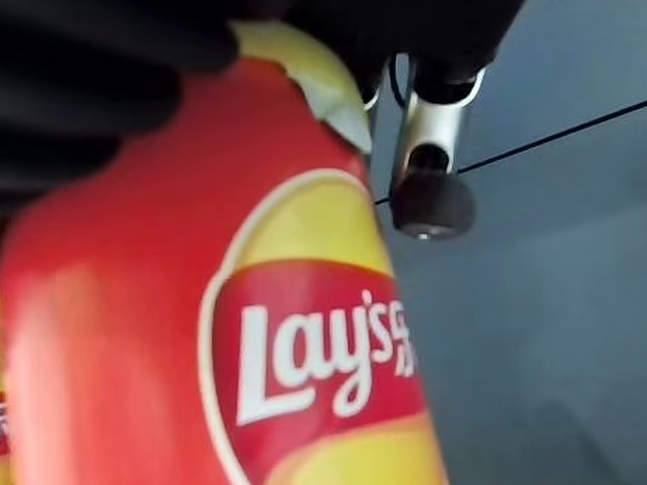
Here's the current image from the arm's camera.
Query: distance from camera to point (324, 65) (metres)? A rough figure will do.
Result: Roughly 0.07 m.
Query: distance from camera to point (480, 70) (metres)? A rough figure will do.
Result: Roughly 0.12 m.
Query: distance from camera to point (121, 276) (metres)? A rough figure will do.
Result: Roughly 0.05 m.
